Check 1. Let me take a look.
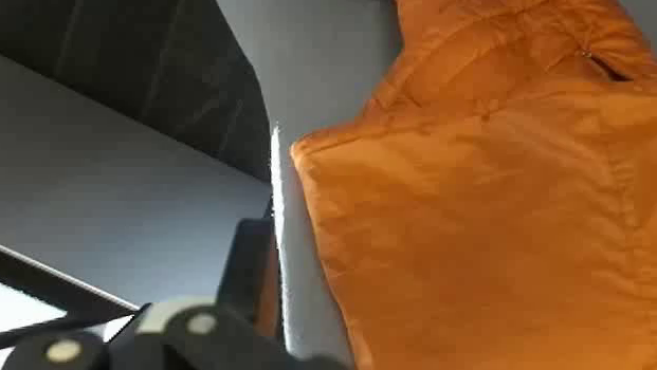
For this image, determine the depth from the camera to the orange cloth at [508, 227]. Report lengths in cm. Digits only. 58.3
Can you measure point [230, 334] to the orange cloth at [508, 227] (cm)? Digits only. 49.2
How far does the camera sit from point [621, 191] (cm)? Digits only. 54.7
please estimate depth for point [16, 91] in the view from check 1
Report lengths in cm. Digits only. 114.8
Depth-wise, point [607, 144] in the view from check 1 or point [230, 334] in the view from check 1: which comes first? point [230, 334] in the view from check 1
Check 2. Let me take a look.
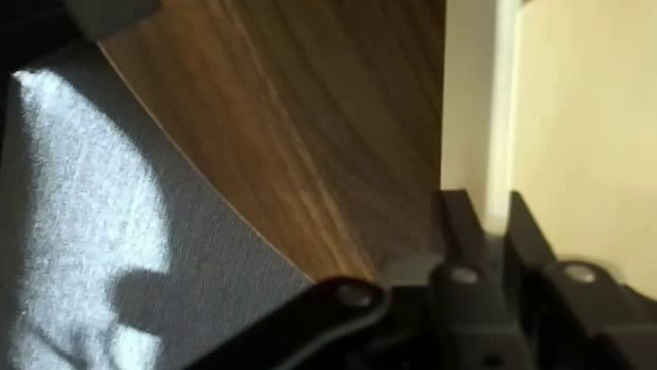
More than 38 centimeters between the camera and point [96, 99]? yes
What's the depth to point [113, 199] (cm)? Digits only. 92.4
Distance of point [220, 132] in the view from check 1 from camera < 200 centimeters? yes
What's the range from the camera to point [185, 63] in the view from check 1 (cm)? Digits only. 133.8
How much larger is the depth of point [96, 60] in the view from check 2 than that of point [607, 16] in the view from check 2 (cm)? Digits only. 74.6
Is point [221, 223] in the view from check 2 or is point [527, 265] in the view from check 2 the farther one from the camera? point [221, 223] in the view from check 2
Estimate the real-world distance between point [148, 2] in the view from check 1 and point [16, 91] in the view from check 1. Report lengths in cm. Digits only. 28.0
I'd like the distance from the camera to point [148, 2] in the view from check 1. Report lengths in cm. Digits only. 130.6
